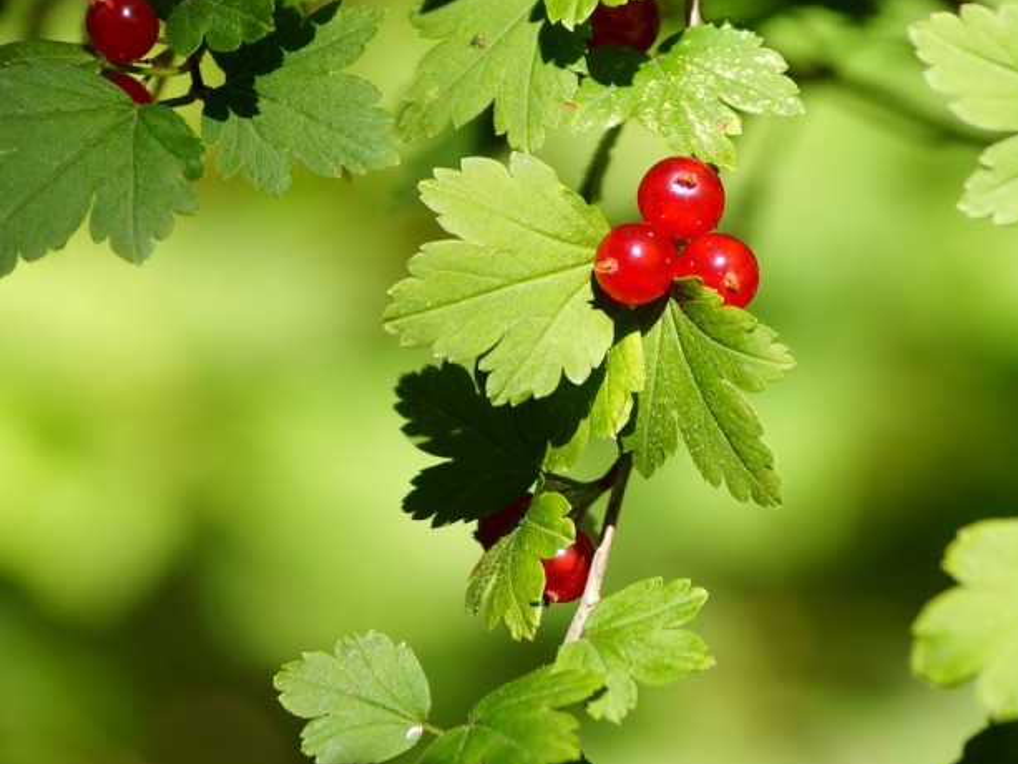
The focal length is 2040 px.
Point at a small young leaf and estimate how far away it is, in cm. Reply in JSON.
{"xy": [509, 279], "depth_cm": 19.0}
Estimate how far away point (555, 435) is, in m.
0.193
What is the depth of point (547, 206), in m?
0.192
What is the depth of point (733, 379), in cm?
18.7
